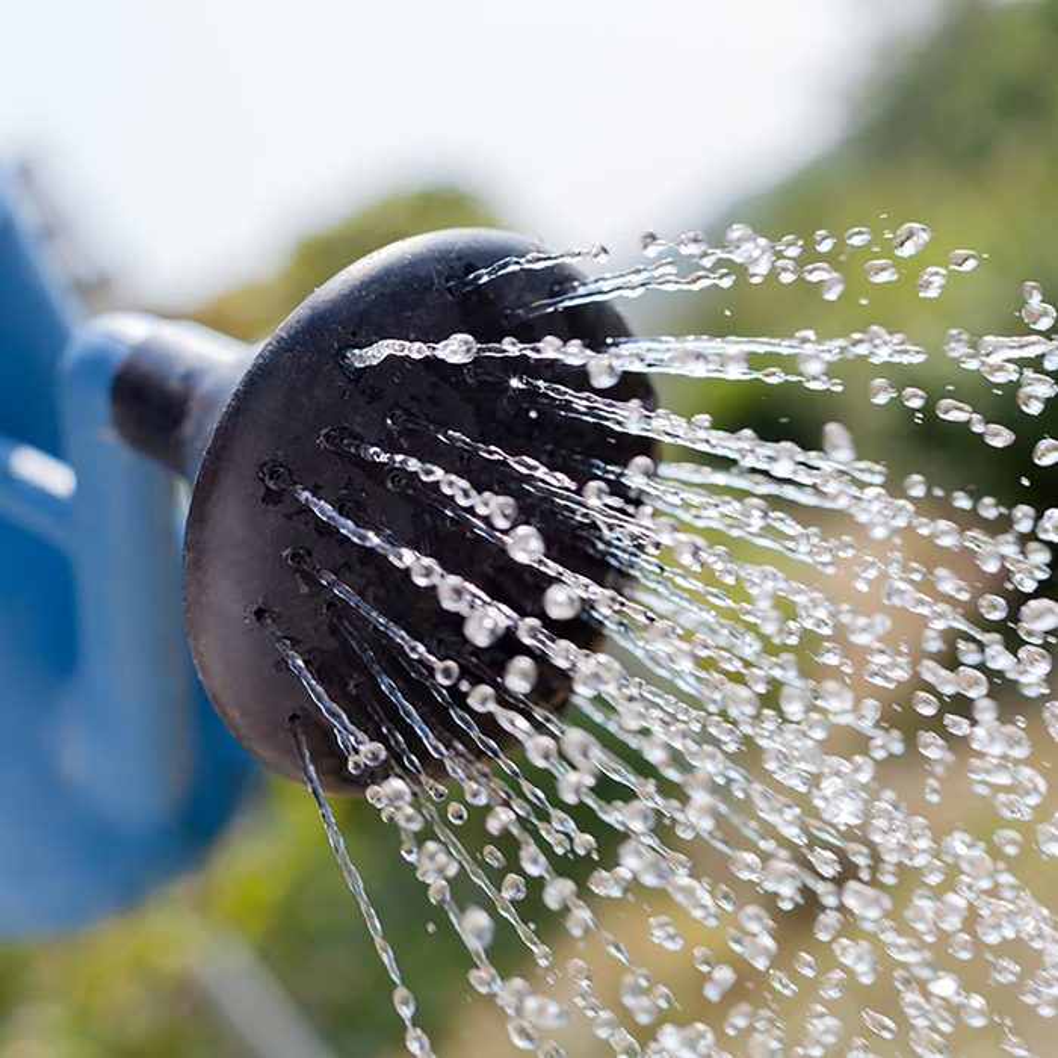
Is the watering can spout or is the dark plastic nozzle the farther one from the camera?
Answer:
The watering can spout
Can the hand, opened 2 inches, get around the dark plastic nozzle? (yes/no)
Answer:
No
How wide does the watering can spout measure?
Answer:
0.9 inches
